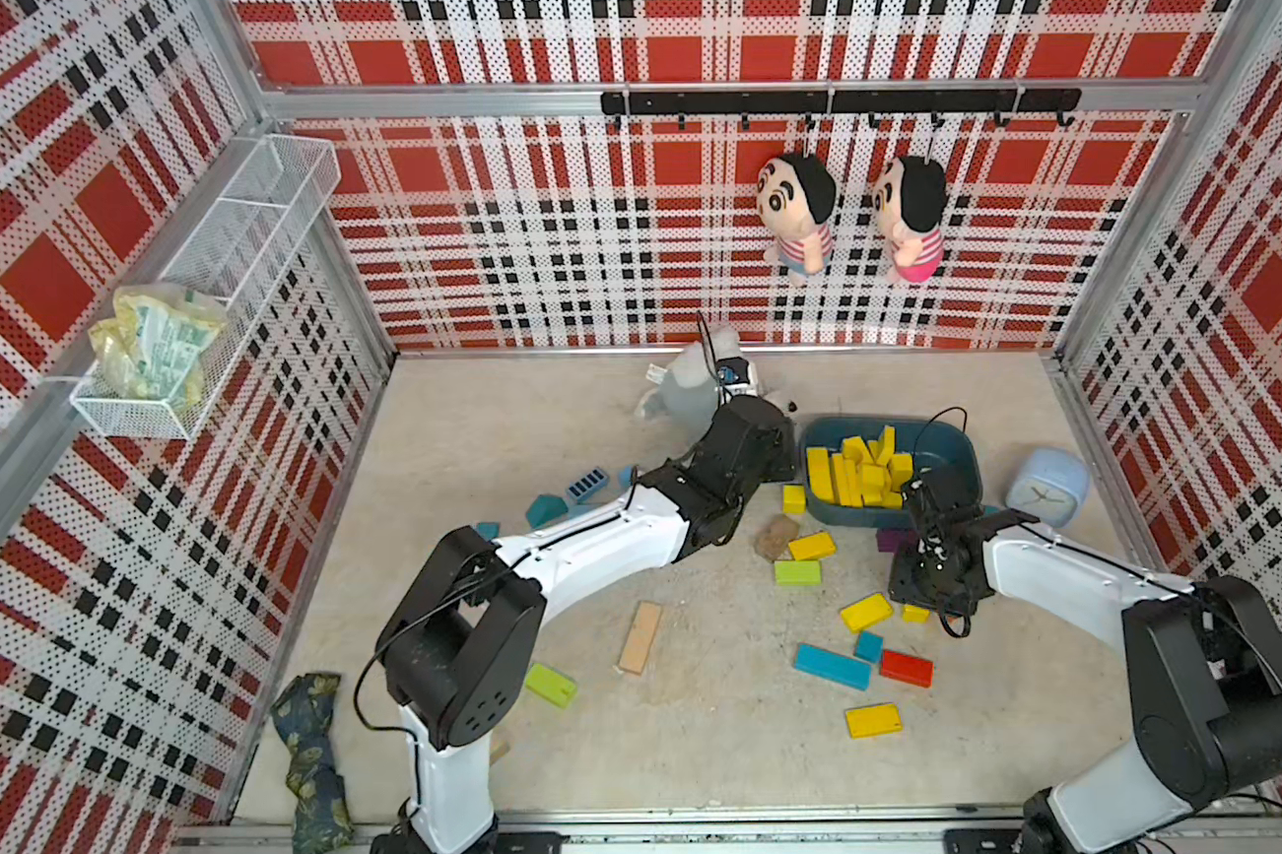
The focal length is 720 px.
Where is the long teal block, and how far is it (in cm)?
(821, 663), 89.2 cm
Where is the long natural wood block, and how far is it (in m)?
(635, 658), 0.892 m
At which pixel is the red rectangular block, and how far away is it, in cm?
(915, 673), 88.6 cm
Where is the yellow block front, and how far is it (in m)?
(876, 720), 0.846 m
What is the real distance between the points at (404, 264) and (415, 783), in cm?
80.5
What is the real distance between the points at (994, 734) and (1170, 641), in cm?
44.2
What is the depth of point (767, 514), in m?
1.037
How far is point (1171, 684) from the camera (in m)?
0.457
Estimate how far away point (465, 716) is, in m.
0.475
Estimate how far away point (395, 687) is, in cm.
51.7
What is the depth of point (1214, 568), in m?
0.940
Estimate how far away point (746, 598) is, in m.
0.952
